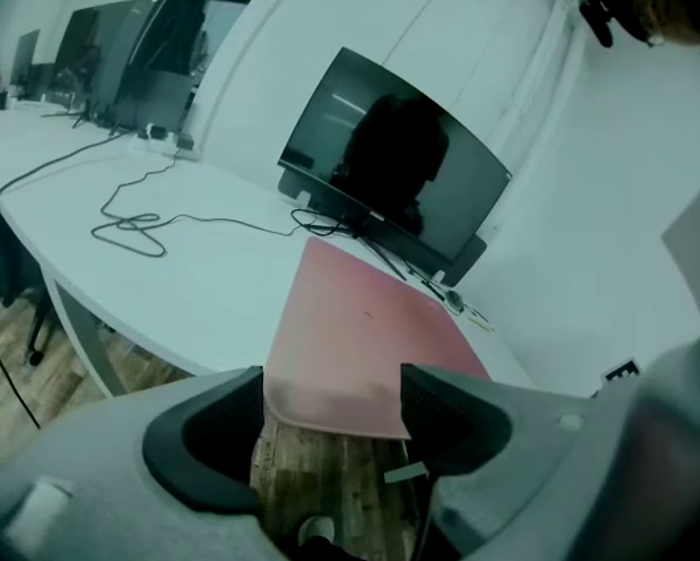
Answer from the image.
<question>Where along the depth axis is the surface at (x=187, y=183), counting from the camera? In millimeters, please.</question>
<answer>Roughly 333 millimeters.</answer>
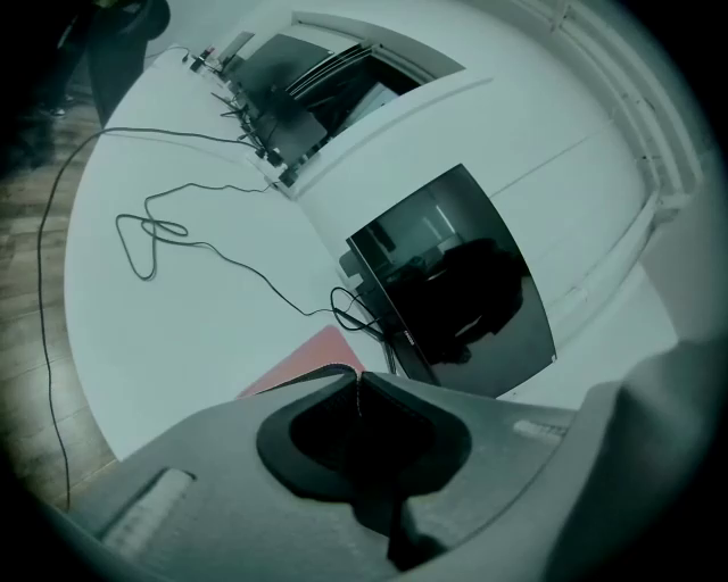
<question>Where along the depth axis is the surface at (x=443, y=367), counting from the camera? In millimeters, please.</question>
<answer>Roughly 421 millimeters.</answer>
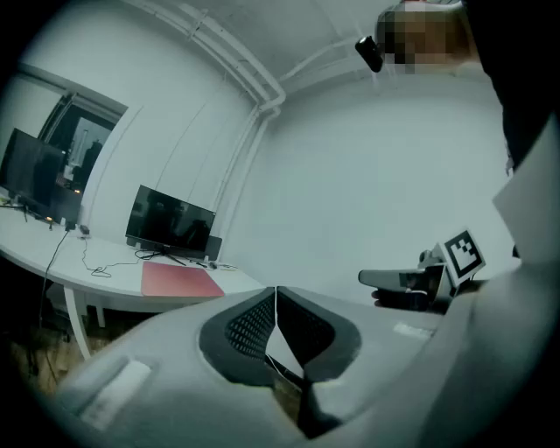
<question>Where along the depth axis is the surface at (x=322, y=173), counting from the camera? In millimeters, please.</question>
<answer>Roughly 1154 millimeters.</answer>
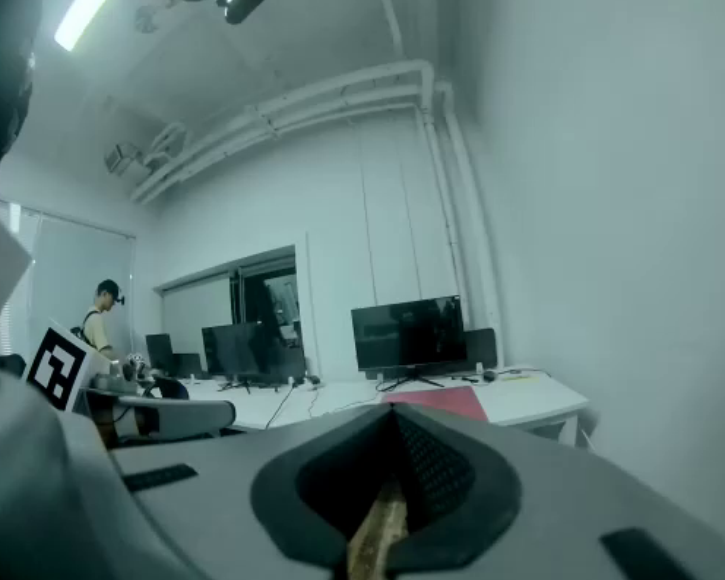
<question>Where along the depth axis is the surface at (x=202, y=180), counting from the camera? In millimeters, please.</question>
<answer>Roughly 2233 millimeters.</answer>
